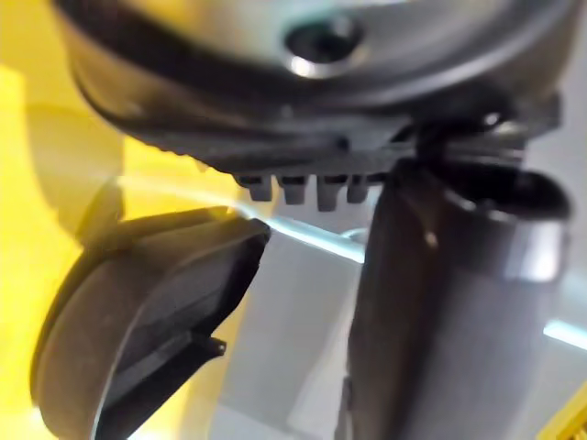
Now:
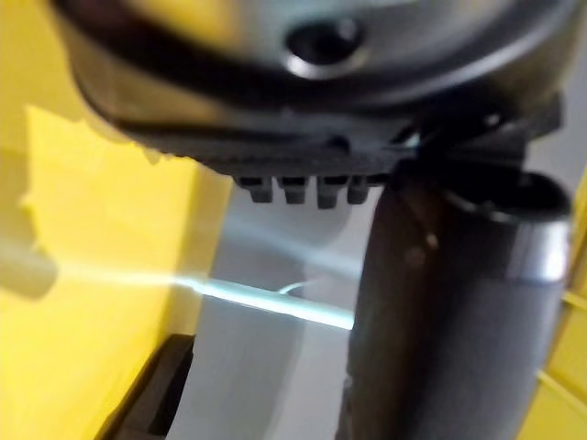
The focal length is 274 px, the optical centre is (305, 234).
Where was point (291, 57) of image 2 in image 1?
moved
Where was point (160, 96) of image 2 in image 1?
moved
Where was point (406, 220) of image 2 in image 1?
on the gripper
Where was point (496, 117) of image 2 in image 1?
on the gripper
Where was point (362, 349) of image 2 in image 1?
on the gripper
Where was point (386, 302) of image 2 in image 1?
on the gripper
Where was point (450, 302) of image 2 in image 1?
on the gripper
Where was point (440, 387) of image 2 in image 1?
on the gripper
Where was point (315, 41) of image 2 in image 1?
on the gripper
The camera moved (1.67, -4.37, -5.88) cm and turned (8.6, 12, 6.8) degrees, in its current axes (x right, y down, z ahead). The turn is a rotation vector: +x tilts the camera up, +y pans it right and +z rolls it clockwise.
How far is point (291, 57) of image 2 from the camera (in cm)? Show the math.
In image 1: it moved, so can't triangulate
Depth ≈ 4.4 cm
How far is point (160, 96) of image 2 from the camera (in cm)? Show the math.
In image 1: it moved, so can't triangulate
Depth ≈ 4.8 cm
